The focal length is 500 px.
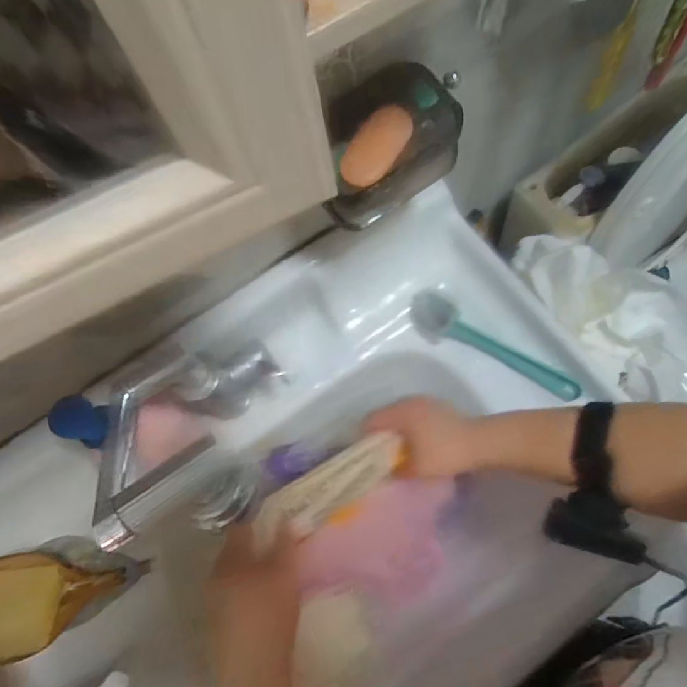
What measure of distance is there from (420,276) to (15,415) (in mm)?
453

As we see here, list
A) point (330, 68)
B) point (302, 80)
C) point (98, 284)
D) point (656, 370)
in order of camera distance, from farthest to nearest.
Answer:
1. point (656, 370)
2. point (330, 68)
3. point (98, 284)
4. point (302, 80)

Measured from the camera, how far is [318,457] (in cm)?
60.9

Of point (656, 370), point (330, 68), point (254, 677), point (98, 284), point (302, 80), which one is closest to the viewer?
point (302, 80)

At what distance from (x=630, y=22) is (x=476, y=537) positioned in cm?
52.8

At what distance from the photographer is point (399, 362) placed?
24.04 inches

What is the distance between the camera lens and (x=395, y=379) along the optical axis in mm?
615

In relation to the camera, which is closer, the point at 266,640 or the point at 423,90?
the point at 266,640

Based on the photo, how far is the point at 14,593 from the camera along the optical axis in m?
0.484

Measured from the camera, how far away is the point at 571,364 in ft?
1.801

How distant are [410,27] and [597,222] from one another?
0.415 metres

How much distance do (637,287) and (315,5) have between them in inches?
20.87

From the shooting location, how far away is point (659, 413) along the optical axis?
384 millimetres

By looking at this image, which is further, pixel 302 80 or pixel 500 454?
pixel 500 454

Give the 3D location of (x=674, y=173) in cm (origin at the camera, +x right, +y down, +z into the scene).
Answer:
(43.5, -22.4, 61.8)

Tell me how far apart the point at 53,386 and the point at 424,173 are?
43.0 centimetres

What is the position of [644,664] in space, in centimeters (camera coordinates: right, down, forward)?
(15.9, 16.7, 25.0)

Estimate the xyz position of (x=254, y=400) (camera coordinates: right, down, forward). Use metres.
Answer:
(-0.097, 0.064, 0.587)

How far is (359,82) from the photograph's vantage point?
1.367 ft

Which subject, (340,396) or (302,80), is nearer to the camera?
(302,80)

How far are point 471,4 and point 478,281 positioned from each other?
28.5 centimetres

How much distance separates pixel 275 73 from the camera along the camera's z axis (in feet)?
0.527

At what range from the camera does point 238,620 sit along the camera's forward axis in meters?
0.357
